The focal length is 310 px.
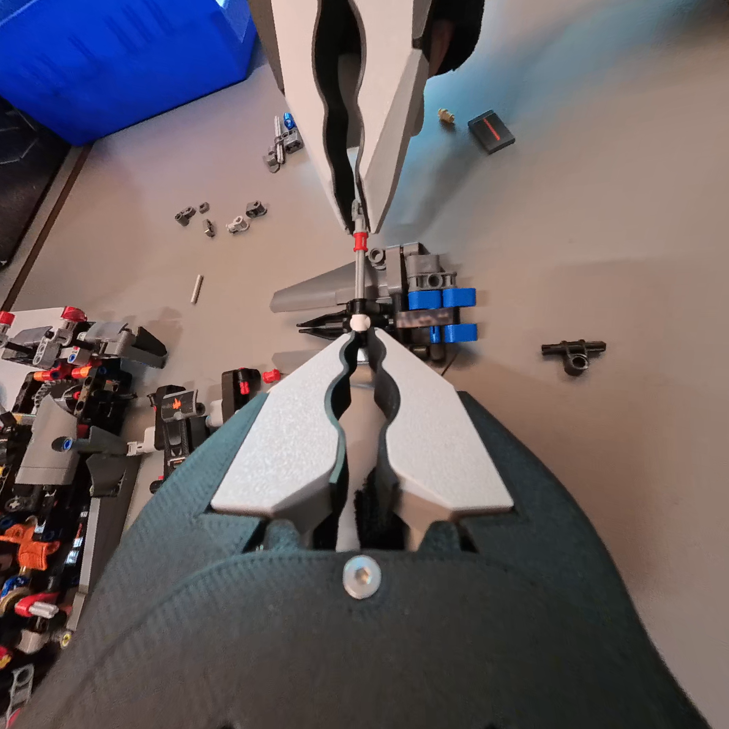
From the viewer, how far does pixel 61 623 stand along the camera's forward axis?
164 millimetres

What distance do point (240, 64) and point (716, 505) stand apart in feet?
1.53

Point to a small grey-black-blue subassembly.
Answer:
(410, 303)

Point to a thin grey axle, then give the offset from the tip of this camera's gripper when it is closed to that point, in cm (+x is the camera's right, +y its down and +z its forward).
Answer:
(360,272), offset (-0.2, -2.9, -0.3)

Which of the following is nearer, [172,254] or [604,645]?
[604,645]

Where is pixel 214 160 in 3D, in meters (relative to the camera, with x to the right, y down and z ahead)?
(-0.139, -0.190, 0.284)

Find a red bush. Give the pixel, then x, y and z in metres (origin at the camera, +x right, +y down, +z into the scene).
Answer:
(360,241), at (-0.002, -0.060, 0.149)

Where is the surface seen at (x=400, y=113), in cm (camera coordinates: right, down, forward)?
(1.4, -9.9, 12.0)

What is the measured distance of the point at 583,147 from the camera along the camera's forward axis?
17.1 cm

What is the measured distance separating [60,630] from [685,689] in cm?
27.5

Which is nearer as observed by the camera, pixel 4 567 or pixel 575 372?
pixel 575 372

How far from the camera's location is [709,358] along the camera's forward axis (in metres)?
0.12

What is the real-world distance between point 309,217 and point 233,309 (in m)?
0.09

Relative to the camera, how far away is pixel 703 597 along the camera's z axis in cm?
10.3

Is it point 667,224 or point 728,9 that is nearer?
point 667,224

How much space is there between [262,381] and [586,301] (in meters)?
0.18

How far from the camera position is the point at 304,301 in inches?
6.86

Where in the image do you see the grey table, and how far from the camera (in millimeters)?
(591, 453), 125 millimeters

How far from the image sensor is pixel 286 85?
0.440 ft

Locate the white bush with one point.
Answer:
(358, 322)

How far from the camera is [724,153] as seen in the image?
146 millimetres

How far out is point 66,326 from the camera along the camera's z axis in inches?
7.33
